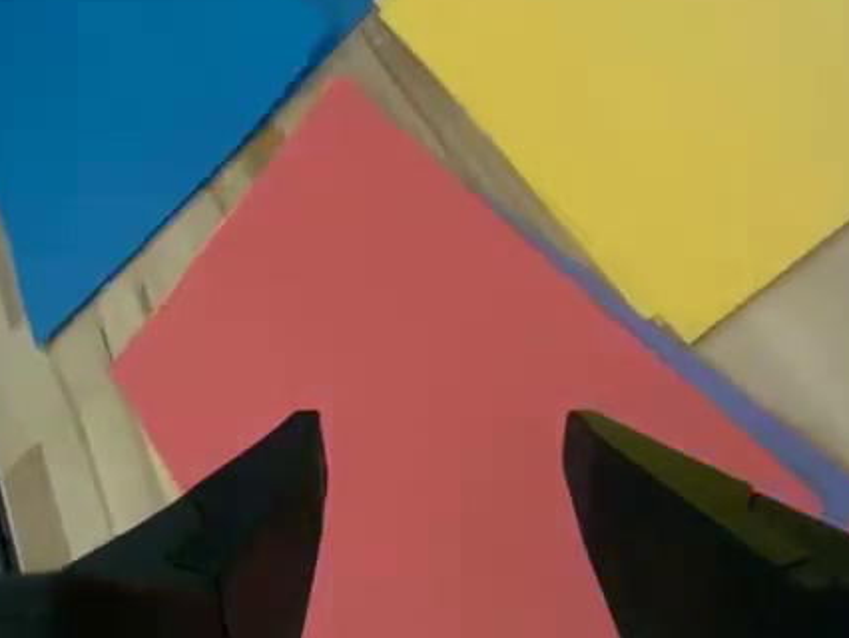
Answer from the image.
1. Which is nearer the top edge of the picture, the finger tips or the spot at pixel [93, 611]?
The finger tips.
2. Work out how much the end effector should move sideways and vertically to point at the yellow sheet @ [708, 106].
Right 4.7 in, up 1.9 in.
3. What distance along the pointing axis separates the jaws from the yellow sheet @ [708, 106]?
Around 7.2 in.
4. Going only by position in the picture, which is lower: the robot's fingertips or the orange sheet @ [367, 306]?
The robot's fingertips.
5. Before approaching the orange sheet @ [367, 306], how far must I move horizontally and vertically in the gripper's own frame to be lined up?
Left 0.9 in, down 1.9 in.
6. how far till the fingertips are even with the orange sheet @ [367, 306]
Around 8.6 in.
